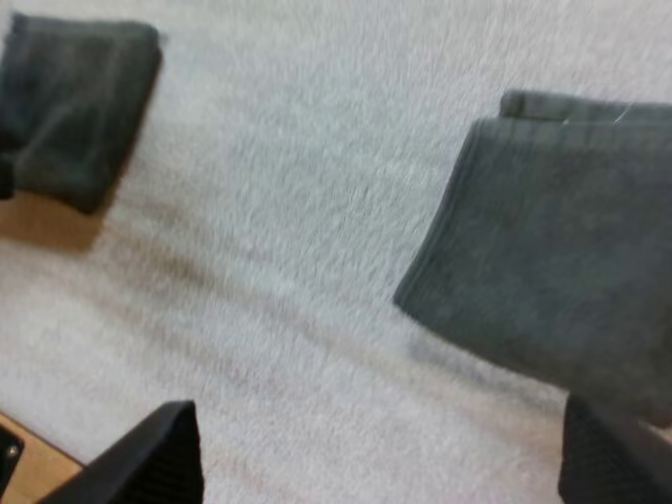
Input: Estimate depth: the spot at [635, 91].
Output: The depth is 36.9 cm.
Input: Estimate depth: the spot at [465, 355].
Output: The depth is 37.7 cm.
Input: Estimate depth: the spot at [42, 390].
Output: The depth is 49.8 cm.
